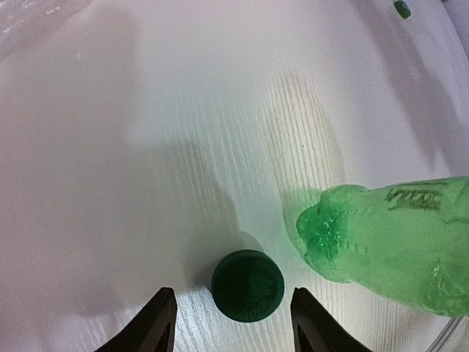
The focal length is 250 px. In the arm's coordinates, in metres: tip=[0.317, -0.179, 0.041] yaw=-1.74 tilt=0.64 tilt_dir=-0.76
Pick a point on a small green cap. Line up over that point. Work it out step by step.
Small green cap: pixel (248, 285)
Where the gripper would land: (207, 275)
Offset right in the image ≈ 0.020 m
Offset up in the image ≈ -0.006 m
Image right, in the arm's axes = (cos(yaw), sin(yaw)) = (cos(-1.74), sin(-1.74)) = (-0.168, -0.986)
Image up, in the arm's axes = (-sin(yaw), cos(yaw)) = (0.986, -0.168)
Move = offset right × image right + offset up × image up = 0.020 × (-0.168, -0.986) + (-0.006) × (0.986, -0.168) = (-0.009, -0.019) m
Goal = tip + move = (0.317, -0.179) + (-0.009, -0.019) = (0.308, -0.198) m
Length of the move = √((-0.009)² + (-0.019)²) = 0.021 m
Lined up before the move (within 0.02 m)? 0.021 ≥ 0.02, so no
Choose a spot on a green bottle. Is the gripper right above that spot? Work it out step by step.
Green bottle: pixel (394, 240)
Where the gripper would land: (207, 275)
Offset right in the image ≈ 0.060 m
Offset up in the image ≈ 0.023 m
Image right, in the arm's axes = (cos(yaw), sin(yaw)) = (cos(-1.74), sin(-1.74)) = (-0.168, -0.986)
Image up, in the arm's axes = (-sin(yaw), cos(yaw)) = (0.986, -0.168)
Move = offset right × image right + offset up × image up = 0.060 × (-0.168, -0.986) + 0.023 × (0.986, -0.168) = (0.013, -0.063) m
Goal = tip + move = (0.317, -0.179) + (0.013, -0.063) = (0.330, -0.242) m
Length of the move = √(0.013² + (-0.063)²) = 0.064 m
Lined up (within 0.02 m)? 0.064 ≥ 0.02, so no
